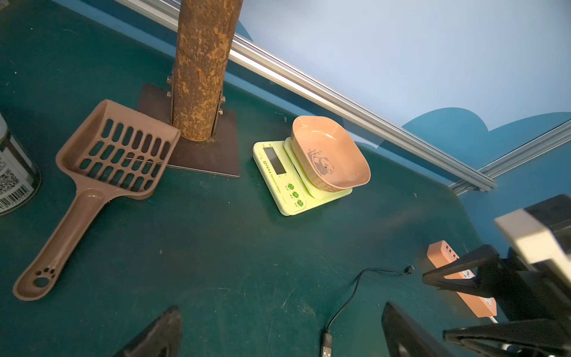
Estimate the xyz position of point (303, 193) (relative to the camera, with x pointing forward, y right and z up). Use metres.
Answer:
(0.314, 0.033, -0.003)

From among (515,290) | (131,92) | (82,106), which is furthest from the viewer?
(131,92)

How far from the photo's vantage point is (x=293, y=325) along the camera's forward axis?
238mm

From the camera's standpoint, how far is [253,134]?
359 mm

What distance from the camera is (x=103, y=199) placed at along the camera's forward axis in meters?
0.194

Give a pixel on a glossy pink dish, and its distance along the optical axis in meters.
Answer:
(330,155), 0.366 meters

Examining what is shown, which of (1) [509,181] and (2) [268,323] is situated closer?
(2) [268,323]

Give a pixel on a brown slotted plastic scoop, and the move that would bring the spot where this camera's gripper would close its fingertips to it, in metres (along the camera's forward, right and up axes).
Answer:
(78, 216), offset (0.087, -0.187, 0.030)

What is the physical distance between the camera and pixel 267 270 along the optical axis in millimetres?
254

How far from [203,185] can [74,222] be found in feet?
0.409

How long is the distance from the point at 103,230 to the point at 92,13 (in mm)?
349

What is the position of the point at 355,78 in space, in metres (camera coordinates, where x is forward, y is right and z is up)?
(0.433, 0.159, 0.229)

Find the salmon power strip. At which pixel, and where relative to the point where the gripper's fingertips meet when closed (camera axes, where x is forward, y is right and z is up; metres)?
(443, 252), offset (0.317, 0.333, -0.065)

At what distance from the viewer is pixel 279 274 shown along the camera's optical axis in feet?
0.849

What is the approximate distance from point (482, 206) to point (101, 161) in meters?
0.937

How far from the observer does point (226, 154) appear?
307mm

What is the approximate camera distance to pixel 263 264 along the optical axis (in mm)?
256

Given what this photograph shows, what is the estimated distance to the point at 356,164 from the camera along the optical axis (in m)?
0.363

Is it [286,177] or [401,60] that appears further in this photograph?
[401,60]

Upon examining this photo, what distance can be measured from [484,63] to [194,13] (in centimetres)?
54.8

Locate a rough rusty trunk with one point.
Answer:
(202,67)
